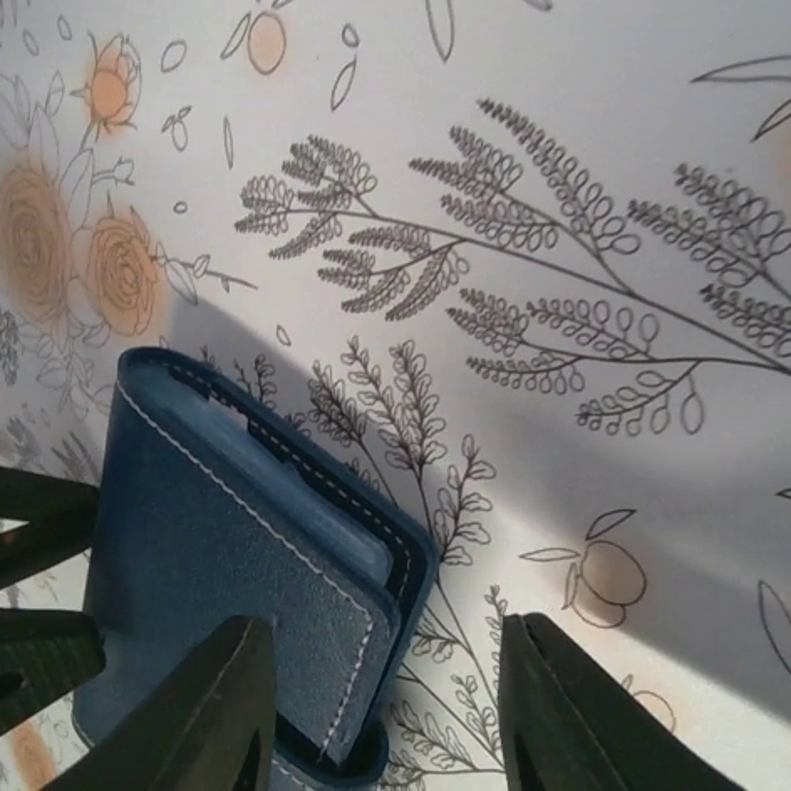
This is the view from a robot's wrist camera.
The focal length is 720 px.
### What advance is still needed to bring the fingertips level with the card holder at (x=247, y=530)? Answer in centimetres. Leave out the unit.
2.6

